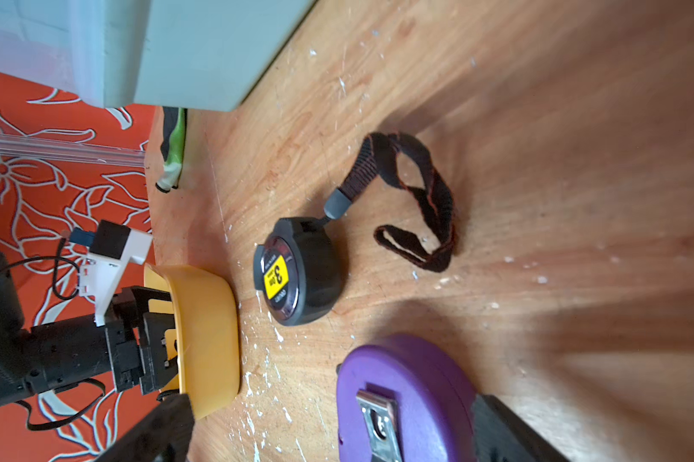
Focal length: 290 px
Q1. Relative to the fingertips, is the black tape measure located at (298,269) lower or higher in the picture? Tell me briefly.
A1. The black tape measure located at (298,269) is higher in the picture.

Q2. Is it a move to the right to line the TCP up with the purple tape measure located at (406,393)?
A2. yes

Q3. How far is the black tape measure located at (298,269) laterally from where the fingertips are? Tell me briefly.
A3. Close to 22mm left.

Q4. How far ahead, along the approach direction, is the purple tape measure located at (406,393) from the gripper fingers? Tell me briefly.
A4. Around 14mm forward.

